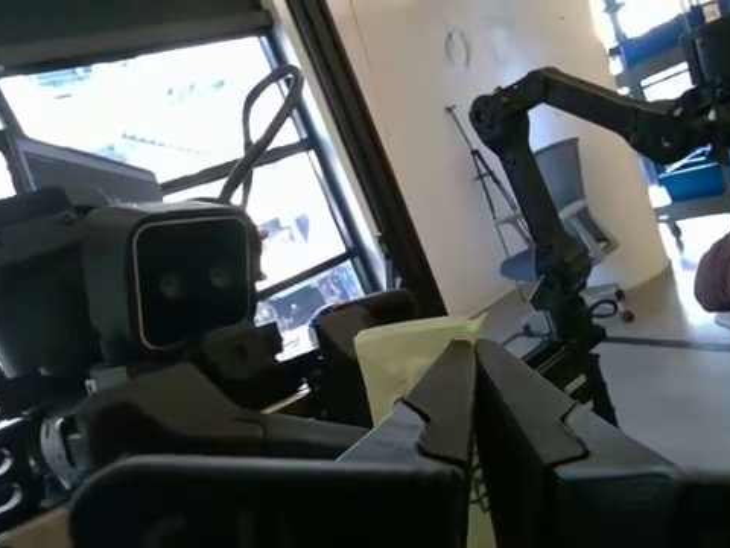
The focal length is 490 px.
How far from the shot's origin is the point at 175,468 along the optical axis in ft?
0.120

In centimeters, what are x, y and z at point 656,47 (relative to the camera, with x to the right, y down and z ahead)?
(179.3, -139.4, 286.8)

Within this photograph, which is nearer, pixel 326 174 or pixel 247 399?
pixel 247 399

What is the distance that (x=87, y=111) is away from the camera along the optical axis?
2.875m

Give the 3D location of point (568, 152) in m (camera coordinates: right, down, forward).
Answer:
(1.312, -0.782, 3.071)

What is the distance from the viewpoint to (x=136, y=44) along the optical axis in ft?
9.268

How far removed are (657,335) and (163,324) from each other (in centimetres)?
273.4

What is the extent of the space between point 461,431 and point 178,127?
3297 mm

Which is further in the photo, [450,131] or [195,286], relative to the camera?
[450,131]

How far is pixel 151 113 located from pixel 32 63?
572 millimetres

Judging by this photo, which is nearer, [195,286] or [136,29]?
[195,286]

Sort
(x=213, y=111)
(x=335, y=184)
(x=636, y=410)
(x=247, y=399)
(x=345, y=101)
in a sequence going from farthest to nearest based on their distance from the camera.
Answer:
1. (x=335, y=184)
2. (x=213, y=111)
3. (x=636, y=410)
4. (x=345, y=101)
5. (x=247, y=399)

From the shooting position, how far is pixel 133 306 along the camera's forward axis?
0.173m

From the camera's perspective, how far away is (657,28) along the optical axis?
9.248 feet

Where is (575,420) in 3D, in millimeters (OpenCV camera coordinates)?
(29, 20, 66)

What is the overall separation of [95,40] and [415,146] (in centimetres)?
187.4

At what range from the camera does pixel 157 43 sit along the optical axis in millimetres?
2869

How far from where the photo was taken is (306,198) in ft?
11.081

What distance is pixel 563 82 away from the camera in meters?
0.609

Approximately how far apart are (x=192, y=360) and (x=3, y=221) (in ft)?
0.318

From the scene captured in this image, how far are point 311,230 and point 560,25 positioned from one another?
2.164 m

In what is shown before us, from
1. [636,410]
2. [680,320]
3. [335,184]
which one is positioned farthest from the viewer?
[335,184]

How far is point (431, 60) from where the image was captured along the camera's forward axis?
10.631ft
